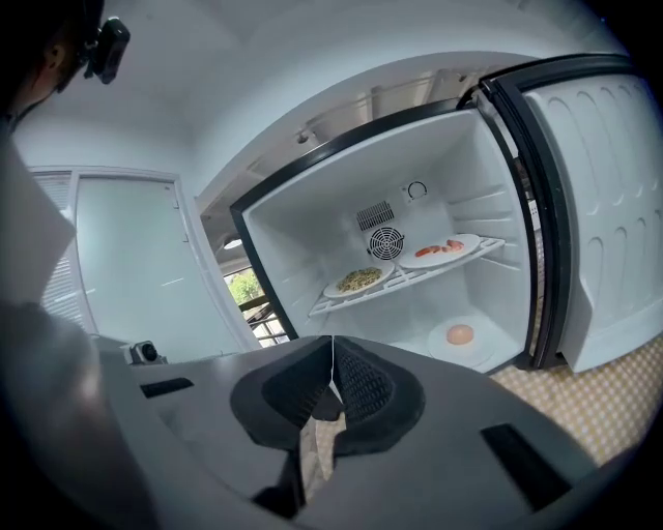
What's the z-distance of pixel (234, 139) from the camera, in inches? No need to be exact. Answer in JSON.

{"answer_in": 40}

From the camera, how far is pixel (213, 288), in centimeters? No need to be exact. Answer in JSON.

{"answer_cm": 114}

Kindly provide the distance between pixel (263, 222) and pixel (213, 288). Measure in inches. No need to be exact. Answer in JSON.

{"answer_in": 52}

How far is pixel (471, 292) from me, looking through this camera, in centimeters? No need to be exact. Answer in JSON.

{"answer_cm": 33}

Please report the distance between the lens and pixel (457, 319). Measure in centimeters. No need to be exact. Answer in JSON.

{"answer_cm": 32}

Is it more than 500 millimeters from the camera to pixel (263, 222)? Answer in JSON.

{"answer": false}

